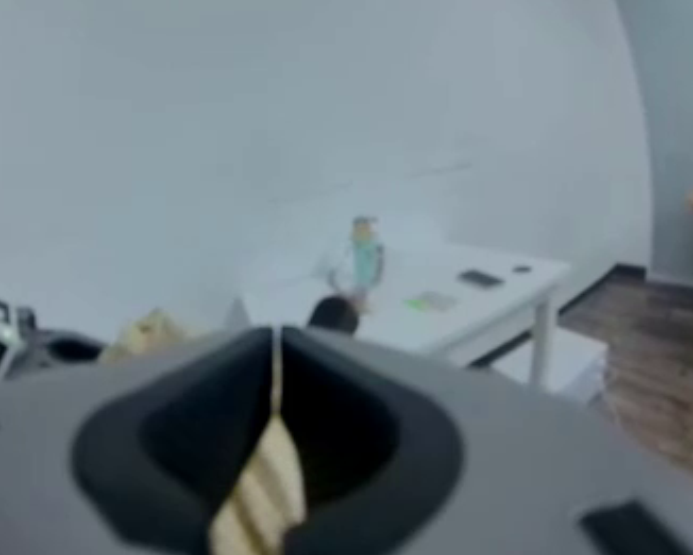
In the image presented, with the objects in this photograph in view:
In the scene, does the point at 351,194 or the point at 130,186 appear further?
the point at 351,194

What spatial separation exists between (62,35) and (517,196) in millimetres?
2175

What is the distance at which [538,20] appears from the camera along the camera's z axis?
4.902ft

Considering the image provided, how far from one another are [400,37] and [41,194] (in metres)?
1.559

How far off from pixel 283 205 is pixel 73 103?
0.838 metres

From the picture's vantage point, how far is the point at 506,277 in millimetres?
971

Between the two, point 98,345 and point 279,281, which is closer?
point 98,345

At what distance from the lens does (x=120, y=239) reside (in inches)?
35.75

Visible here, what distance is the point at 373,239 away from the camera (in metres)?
1.077

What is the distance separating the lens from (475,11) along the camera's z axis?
4.194ft

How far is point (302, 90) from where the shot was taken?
3.375ft

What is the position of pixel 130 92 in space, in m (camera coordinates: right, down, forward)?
(-0.708, -0.582, 0.777)

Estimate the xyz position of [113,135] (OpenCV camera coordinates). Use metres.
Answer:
(-0.760, -0.432, 0.798)

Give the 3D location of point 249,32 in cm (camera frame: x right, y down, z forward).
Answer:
(-32.0, -86.1, 88.2)

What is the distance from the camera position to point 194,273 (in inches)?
41.24

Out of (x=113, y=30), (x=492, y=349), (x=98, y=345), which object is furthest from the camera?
(x=492, y=349)

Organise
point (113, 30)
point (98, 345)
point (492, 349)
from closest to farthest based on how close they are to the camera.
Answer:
point (98, 345), point (113, 30), point (492, 349)

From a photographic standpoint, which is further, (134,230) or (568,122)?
(568,122)

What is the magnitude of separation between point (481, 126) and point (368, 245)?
0.914m

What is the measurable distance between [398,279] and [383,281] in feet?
0.161

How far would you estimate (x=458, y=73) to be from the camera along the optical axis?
1.306 metres

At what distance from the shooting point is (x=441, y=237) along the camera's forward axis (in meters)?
1.459

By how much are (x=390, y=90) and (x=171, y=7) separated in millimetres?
928
